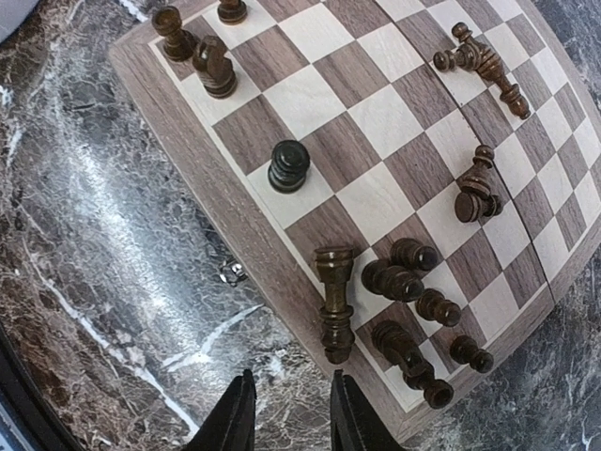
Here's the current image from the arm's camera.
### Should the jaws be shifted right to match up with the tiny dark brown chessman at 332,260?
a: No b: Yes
b: Yes

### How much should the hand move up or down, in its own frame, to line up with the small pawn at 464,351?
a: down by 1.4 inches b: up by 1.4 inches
a: down by 1.4 inches

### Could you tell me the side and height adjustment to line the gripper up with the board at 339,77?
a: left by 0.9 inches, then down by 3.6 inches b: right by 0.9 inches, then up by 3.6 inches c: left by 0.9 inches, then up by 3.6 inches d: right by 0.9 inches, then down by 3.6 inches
b: right by 0.9 inches, then up by 3.6 inches

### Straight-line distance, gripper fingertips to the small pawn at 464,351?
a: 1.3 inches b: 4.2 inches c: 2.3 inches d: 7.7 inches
b: 4.2 inches

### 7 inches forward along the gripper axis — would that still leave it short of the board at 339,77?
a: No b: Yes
a: No

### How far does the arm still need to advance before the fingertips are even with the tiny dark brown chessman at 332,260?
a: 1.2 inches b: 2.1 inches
b: 2.1 inches

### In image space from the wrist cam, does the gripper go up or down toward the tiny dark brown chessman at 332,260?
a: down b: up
b: up

